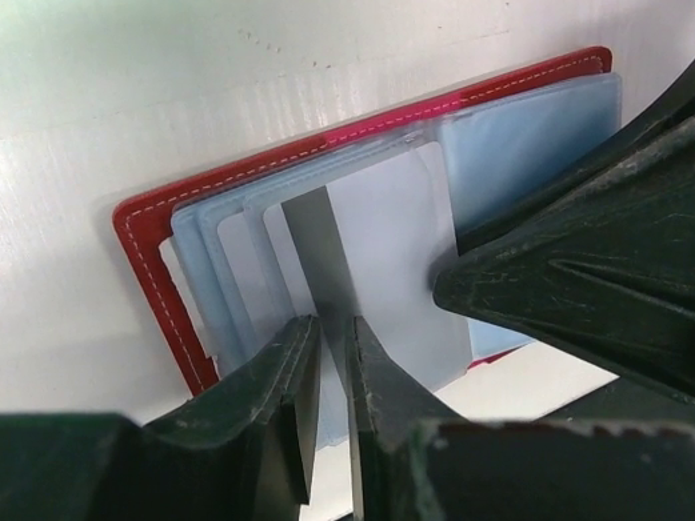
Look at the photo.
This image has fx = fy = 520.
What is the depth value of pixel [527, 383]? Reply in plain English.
Pixel [527, 383] appears at a camera distance of 22.5 centimeters.
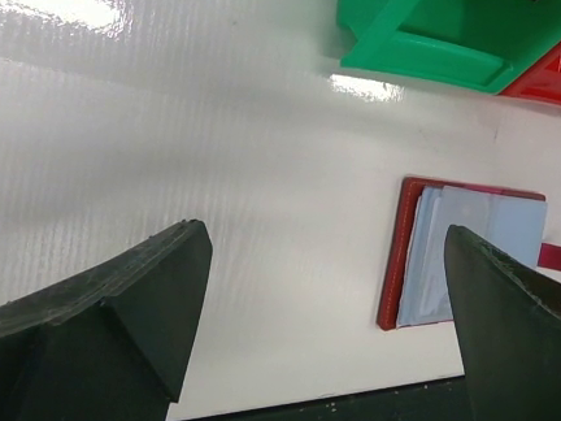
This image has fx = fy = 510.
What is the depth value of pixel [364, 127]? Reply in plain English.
Pixel [364, 127] appears at a camera distance of 30.0 centimeters.
